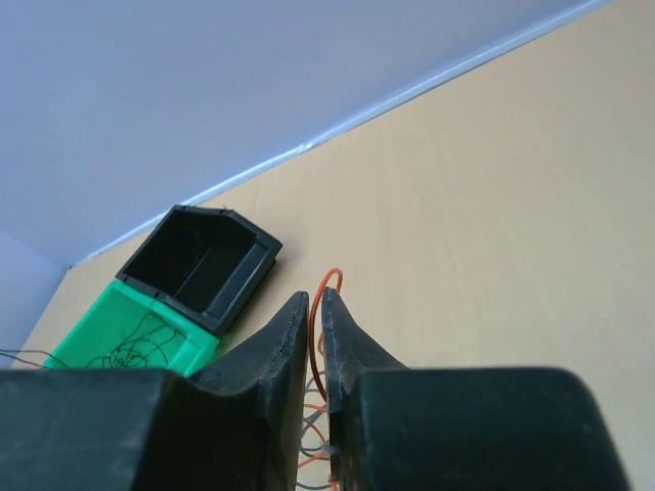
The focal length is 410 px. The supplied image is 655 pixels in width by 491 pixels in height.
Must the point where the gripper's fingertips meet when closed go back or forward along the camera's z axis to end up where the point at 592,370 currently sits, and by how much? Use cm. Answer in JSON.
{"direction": "forward", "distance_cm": 9.2}

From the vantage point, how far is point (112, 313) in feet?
1.580

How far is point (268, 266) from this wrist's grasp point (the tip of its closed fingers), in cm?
29.6

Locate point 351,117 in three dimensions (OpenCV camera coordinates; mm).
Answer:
(33, -194, 596)

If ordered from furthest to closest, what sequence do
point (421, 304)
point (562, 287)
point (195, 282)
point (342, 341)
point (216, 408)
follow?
point (195, 282), point (421, 304), point (562, 287), point (342, 341), point (216, 408)

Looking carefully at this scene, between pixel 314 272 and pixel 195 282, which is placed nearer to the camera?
pixel 314 272

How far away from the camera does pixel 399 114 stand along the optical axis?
0.532 m

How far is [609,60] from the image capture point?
0.391 m

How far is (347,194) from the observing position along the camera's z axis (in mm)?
481

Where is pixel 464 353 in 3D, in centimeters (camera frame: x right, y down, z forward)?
(9.7, 7.6, 29.0)

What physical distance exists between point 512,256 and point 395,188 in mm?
162

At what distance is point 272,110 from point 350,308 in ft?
1.176

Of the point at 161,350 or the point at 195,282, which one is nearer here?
the point at 161,350

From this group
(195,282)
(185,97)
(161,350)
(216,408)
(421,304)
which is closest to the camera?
(216,408)

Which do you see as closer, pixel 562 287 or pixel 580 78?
pixel 562 287

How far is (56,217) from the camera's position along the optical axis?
0.772 m

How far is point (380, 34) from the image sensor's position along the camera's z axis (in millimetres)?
513

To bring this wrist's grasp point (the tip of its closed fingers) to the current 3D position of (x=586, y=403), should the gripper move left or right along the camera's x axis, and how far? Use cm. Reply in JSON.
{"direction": "right", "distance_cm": 2.6}

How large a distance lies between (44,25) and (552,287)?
0.652 metres

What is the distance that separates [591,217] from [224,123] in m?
0.503

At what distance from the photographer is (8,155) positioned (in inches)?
26.25

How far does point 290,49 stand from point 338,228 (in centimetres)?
26.0

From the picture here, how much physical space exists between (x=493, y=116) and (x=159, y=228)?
418 mm

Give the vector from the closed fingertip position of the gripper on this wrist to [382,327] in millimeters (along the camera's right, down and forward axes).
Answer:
(50, 48, 191)

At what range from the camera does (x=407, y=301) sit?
34.4cm

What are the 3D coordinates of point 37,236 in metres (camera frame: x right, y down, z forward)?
(-0.596, -0.024, 0.816)

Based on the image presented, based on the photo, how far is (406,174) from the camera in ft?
1.469
